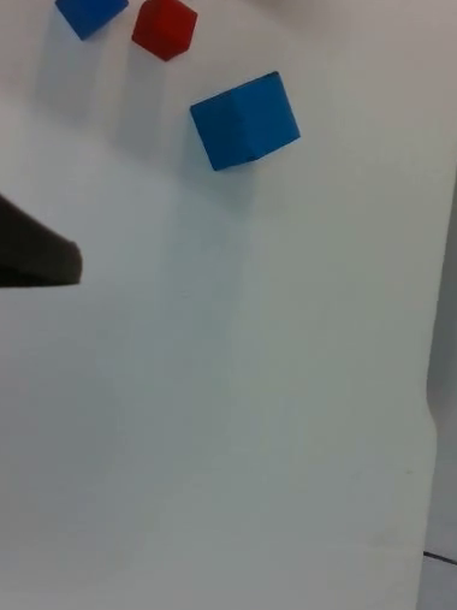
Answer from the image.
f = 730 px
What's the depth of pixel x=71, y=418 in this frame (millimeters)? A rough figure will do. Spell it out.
four hundred eighty-three millimetres
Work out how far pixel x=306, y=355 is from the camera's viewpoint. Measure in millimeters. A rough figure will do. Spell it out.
six hundred twelve millimetres
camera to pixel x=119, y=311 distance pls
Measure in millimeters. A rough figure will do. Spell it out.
five hundred four millimetres
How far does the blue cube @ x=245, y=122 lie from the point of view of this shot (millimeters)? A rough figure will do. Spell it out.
five hundred six millimetres
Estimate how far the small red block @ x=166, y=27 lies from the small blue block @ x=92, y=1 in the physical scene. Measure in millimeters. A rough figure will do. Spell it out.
fifty-three millimetres
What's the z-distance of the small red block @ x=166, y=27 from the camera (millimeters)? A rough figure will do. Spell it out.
four hundred ninety-two millimetres
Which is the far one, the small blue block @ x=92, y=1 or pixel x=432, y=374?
pixel x=432, y=374
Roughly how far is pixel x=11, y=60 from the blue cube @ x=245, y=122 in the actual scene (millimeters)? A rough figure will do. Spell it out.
one hundred fifty-five millimetres
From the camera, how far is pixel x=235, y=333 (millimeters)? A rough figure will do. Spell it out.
five hundred sixty-six millimetres
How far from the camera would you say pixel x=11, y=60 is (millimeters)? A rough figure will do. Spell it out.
four hundred fifty-seven millimetres
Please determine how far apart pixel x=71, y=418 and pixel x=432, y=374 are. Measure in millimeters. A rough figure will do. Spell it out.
four hundred fourteen millimetres
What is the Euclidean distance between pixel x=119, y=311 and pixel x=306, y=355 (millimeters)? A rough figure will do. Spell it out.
one hundred eighty-one millimetres
